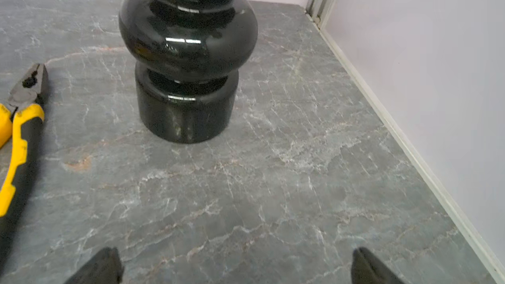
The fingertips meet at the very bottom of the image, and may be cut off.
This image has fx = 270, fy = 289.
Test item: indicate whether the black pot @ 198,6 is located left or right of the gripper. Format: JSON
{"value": "left"}

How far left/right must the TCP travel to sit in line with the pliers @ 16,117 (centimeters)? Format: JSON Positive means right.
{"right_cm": -17.0}

